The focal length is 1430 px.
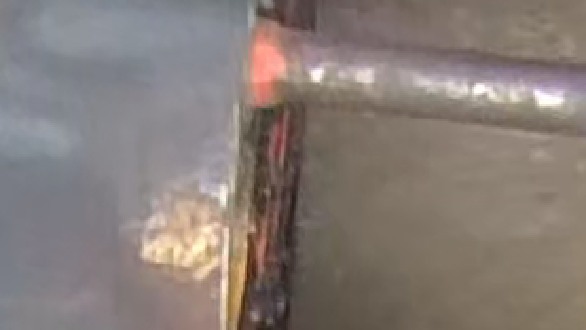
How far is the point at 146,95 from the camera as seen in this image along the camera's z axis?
0.18 meters

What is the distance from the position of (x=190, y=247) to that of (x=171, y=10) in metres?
0.03

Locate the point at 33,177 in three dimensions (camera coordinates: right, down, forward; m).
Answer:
(-0.034, 0.002, 0.188)

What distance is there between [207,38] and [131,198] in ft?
0.07

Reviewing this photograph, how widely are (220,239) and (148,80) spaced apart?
2.3 centimetres

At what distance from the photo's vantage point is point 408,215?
62.4 centimetres

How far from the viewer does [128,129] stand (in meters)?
0.19

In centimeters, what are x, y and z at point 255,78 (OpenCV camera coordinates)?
(-0.5, -1.1, 19.0)

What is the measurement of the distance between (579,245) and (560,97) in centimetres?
44.7

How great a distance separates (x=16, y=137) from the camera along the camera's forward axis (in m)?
0.19

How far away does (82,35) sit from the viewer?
18.6 cm

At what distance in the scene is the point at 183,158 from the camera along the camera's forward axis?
185mm

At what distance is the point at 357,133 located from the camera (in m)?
0.66

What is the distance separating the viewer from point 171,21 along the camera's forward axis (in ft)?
0.61

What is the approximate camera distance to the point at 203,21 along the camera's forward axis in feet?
0.61

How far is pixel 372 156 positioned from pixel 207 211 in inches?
18.56

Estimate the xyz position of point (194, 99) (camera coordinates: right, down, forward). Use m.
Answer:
(-0.013, -0.008, 0.185)
